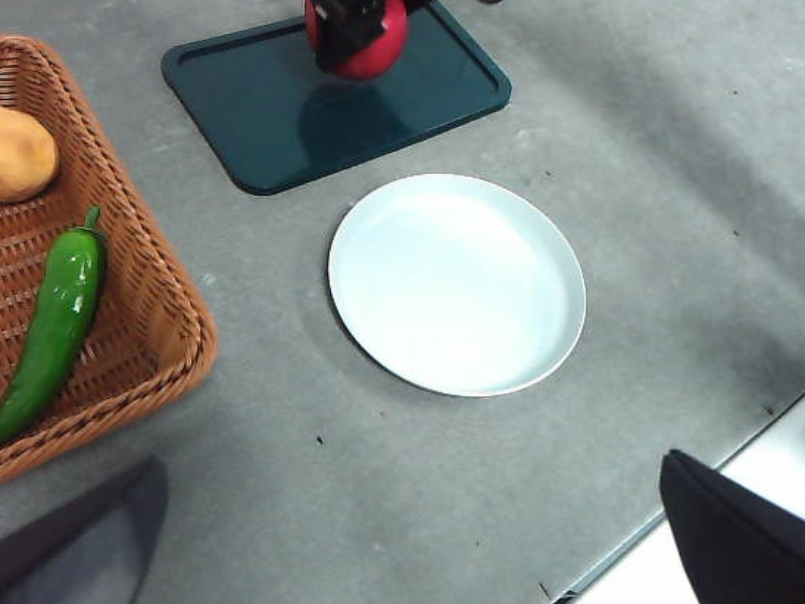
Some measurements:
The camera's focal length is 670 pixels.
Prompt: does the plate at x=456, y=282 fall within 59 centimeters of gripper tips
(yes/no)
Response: yes

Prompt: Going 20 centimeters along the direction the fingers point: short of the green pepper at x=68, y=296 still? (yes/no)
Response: yes

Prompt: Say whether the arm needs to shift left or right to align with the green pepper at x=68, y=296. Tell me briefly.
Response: The green pepper at x=68, y=296? left.

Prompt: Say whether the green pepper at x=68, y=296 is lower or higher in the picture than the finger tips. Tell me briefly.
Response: The green pepper at x=68, y=296 is higher in the picture.

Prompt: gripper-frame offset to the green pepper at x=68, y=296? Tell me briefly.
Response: Move 20.2 centimeters left, 5.6 centimeters down and 26.0 centimeters forward.

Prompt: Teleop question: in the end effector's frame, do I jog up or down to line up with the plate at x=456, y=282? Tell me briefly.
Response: It's down in the gripper's frame.

